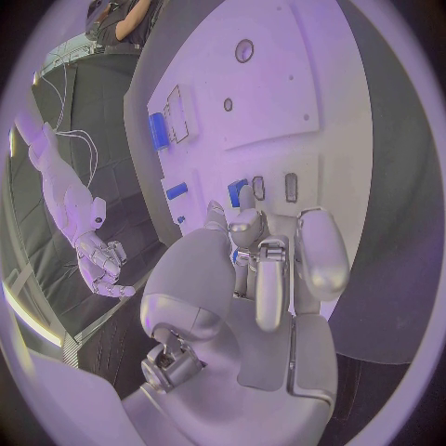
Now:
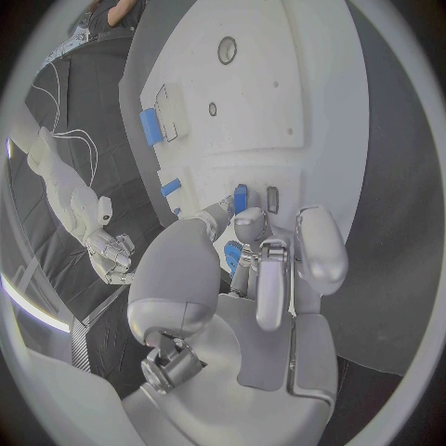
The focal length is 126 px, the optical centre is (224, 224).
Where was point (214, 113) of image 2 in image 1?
[229, 108]
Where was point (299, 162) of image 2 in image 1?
[315, 147]
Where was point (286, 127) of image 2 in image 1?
[302, 114]
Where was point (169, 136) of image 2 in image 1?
[179, 136]
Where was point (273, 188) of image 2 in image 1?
[292, 174]
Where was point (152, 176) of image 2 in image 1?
[155, 186]
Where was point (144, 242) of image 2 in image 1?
[141, 258]
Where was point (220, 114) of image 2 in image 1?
[236, 108]
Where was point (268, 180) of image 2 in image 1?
[286, 168]
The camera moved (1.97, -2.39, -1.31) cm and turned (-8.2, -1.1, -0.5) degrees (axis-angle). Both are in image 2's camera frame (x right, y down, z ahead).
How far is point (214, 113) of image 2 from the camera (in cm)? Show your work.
Match in image 1: (229, 108)
Lens distortion: too large to triangulate
Depth ≈ 11.6 cm
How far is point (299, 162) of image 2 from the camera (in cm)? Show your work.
Match in image 1: (315, 147)
Lens distortion: too large to triangulate
Depth ≈ 9.0 cm
